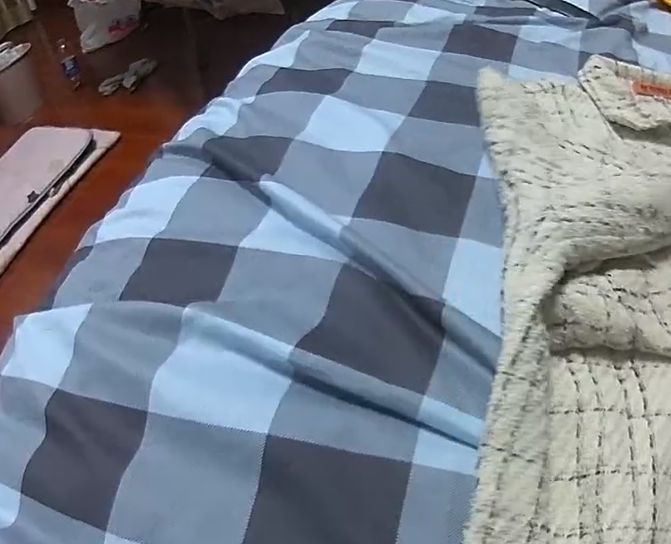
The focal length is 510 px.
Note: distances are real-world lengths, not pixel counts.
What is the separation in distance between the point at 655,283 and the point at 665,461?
137mm

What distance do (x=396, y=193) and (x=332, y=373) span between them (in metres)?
0.164

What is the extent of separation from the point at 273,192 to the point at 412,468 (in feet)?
0.775

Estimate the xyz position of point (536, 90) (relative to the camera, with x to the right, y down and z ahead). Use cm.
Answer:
(20.0, -20.2, 49.0)

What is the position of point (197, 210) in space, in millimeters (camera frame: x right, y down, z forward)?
(-110, -53, 402)

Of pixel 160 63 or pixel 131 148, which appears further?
pixel 160 63

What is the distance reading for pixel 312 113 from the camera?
1.548 feet

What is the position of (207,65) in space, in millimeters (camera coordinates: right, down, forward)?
(-453, -747, 1672)

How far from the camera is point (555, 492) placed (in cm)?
22.3

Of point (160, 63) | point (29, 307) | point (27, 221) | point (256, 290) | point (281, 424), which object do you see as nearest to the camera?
point (281, 424)

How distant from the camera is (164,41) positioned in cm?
192.3

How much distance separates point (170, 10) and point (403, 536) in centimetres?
251.6

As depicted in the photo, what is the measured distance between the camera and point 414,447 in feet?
0.840

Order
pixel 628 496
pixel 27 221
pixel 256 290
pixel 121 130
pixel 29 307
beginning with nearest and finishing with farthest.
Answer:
pixel 628 496
pixel 256 290
pixel 29 307
pixel 27 221
pixel 121 130

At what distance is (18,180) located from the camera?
130.5 centimetres

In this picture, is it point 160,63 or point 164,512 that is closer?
point 164,512

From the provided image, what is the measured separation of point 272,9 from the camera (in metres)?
1.364

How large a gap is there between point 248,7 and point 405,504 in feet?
4.572

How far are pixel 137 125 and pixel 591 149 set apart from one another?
1.385 metres

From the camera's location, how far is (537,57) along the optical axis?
54.6 centimetres

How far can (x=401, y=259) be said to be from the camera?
0.340 m

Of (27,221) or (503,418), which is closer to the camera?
(503,418)

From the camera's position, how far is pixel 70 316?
0.337m
